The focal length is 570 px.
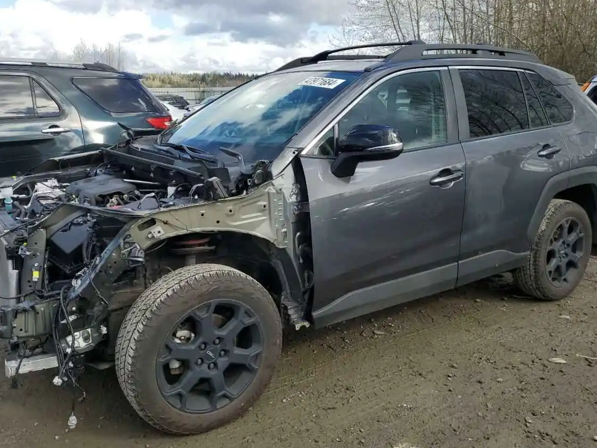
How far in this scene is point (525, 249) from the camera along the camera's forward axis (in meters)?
4.26

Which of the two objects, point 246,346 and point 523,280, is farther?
point 523,280

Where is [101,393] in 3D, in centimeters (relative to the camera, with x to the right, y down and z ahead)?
(-115, 99, 330)

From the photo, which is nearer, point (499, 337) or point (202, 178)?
point (202, 178)

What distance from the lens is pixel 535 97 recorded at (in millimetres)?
4344

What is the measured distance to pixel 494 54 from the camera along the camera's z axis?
4.40 meters

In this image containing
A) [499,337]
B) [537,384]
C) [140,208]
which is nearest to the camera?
[140,208]

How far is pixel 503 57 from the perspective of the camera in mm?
4360

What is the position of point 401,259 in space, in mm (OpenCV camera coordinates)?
(632, 219, 3509)

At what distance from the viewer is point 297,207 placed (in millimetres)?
3102

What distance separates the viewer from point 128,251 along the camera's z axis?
2.62 m

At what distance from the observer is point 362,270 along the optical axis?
3340mm

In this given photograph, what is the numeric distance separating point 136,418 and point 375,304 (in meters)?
1.53

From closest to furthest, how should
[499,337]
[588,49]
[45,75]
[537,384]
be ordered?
[537,384] < [499,337] < [45,75] < [588,49]

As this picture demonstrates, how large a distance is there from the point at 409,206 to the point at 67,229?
1945mm

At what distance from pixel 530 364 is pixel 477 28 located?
13.9m

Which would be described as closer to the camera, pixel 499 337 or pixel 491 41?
pixel 499 337

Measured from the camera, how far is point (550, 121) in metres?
4.36

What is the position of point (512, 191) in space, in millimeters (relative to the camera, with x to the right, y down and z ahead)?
(1501, -230, 3999)

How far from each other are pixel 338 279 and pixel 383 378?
2.39ft

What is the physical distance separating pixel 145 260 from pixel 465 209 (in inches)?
82.1

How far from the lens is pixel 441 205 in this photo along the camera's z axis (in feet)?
11.8

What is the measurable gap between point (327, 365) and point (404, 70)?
1.94m
